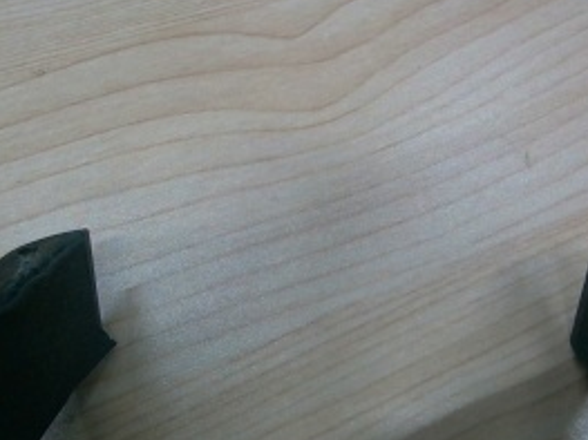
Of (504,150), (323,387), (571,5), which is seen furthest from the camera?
(571,5)

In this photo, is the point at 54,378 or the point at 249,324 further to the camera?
the point at 249,324

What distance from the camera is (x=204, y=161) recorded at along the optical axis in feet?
0.37

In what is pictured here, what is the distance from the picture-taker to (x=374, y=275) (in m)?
0.10

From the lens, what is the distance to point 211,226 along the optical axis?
106 millimetres

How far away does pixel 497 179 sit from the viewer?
11.2 cm

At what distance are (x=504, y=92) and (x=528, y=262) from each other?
0.152 feet

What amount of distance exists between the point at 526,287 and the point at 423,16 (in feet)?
0.26

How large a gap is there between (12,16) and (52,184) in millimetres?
57

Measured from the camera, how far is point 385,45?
13.0 centimetres

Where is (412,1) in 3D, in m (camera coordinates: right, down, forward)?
(0.033, -0.061, 0.138)

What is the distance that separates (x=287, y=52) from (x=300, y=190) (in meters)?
0.04

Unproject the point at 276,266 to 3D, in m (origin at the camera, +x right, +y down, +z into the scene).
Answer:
(-0.004, 0.010, 0.102)

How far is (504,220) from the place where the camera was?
10.8 centimetres

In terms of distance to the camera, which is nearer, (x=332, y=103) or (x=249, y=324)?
(x=249, y=324)

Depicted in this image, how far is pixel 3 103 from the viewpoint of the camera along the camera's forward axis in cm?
12.0

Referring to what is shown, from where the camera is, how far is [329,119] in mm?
119
